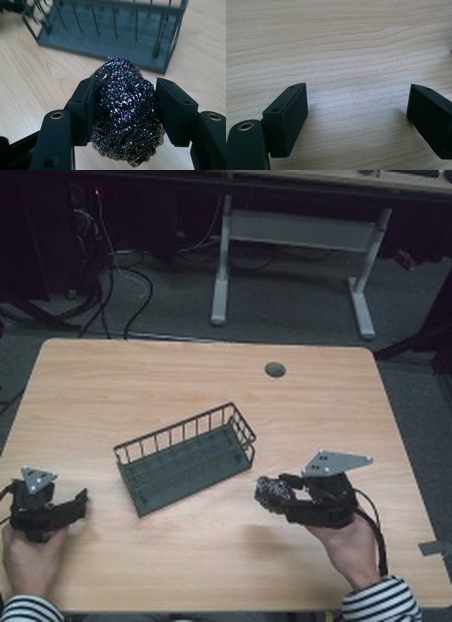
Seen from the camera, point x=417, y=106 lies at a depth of 83mm.
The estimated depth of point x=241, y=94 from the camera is 116mm.
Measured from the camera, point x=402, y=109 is 109mm away.
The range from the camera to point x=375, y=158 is 94mm.
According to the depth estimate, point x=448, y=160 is 82mm from the camera.
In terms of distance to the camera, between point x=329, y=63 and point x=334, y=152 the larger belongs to point x=329, y=63.
